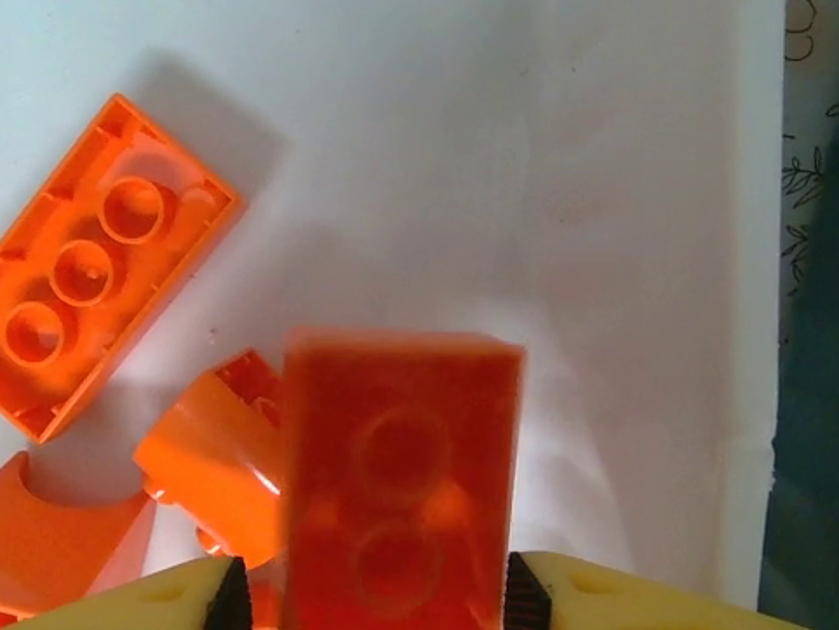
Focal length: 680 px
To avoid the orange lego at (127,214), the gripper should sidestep right.
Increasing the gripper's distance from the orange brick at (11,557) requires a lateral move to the right.
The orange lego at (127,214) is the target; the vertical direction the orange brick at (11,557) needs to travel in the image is up.
